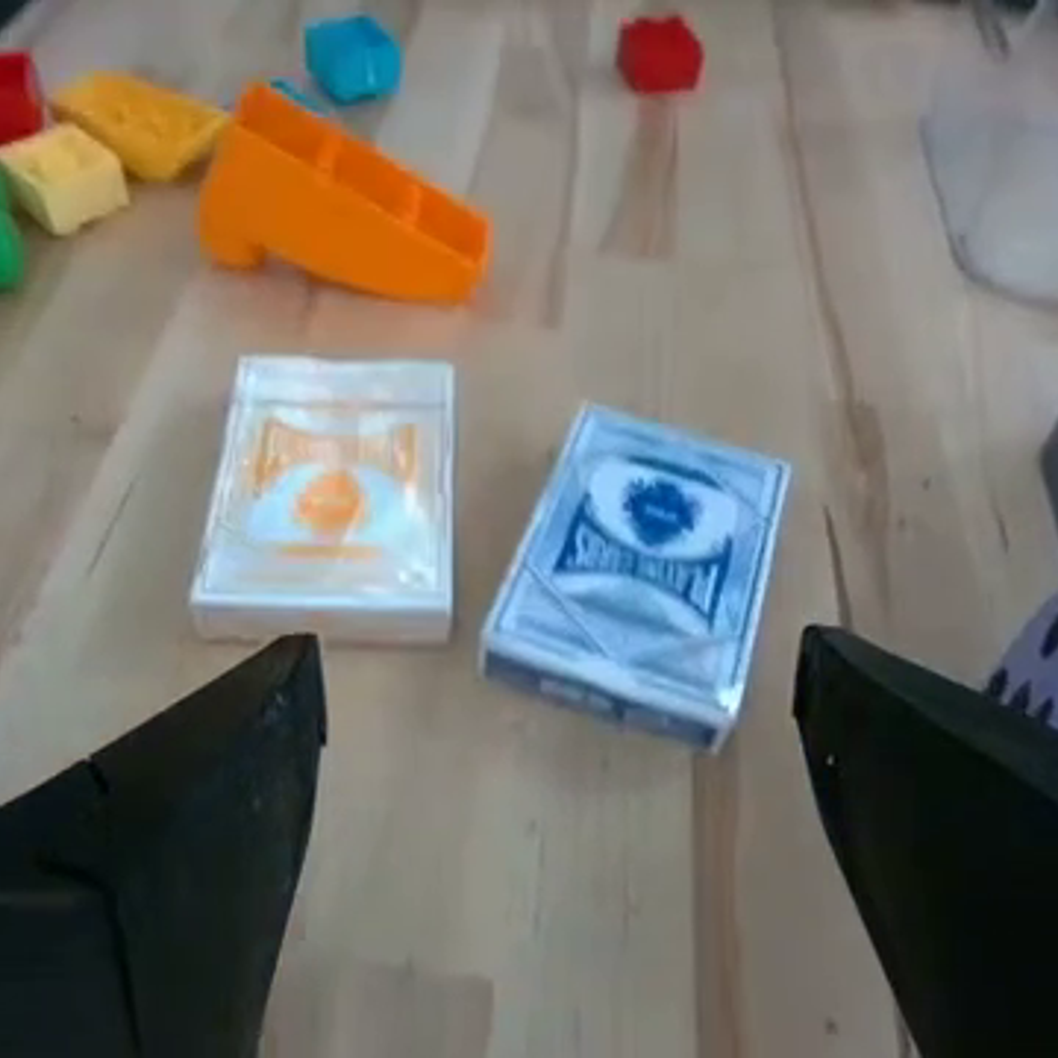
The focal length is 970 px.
Input: How wide is the blue card pack seen at (642,559) where the fingers would close on it? Tell me briefly.
Output: Around 65 mm across.
Input: Now find how far the blue card pack seen at (642,559) is from the orange card pack seen at (324,492). Tell me briefly.
Output: approx 89 mm
Input: At what distance from the camera does the orange card pack seen at (324,492) appear? Tell me briefly.
Output: About 267 mm.
